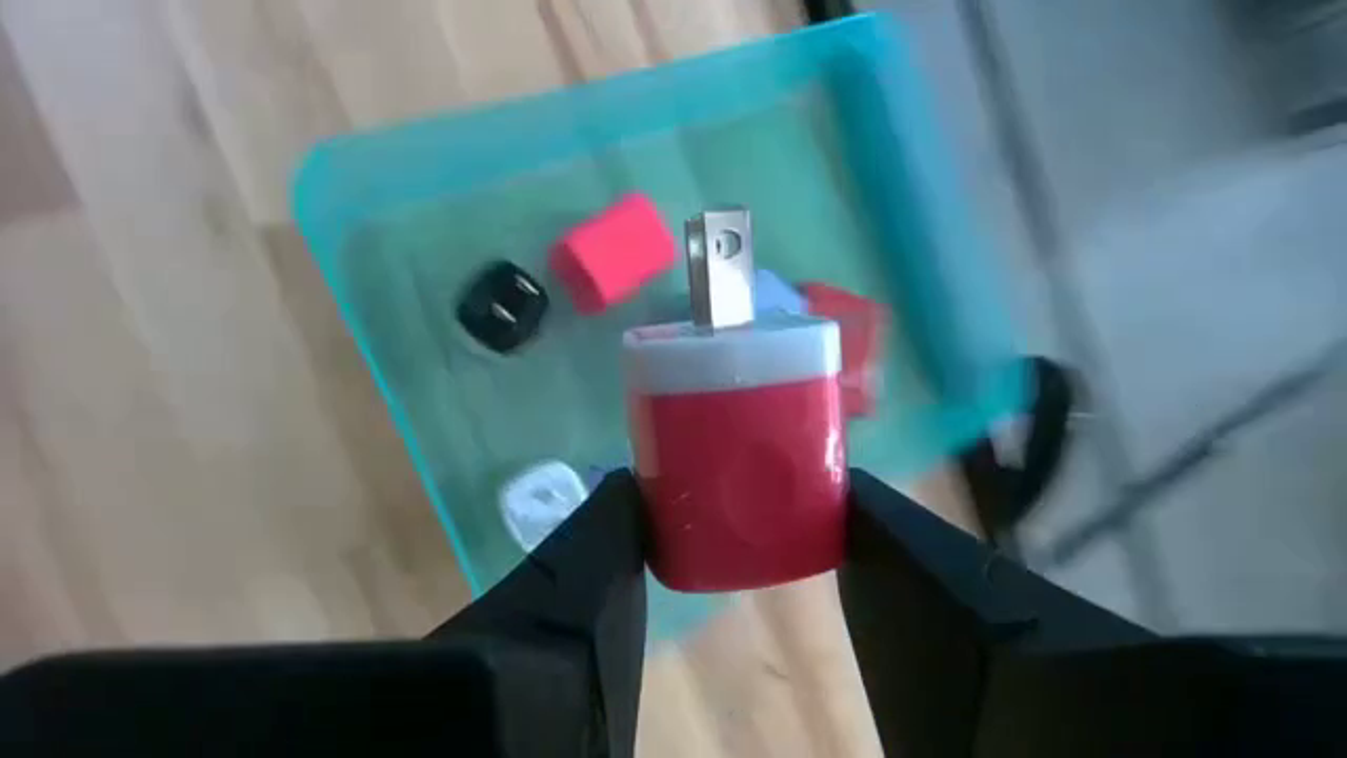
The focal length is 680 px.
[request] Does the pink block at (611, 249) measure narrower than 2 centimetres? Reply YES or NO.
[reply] NO
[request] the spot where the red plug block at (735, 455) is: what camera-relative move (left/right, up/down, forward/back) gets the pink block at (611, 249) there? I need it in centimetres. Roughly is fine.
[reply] 4 centimetres to the right, then 6 centimetres down, then 17 centimetres back
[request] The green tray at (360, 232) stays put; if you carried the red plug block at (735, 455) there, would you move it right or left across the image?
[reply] left
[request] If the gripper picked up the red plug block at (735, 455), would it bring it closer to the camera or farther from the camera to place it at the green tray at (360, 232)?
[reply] farther
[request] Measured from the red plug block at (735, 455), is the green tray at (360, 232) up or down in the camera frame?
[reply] up
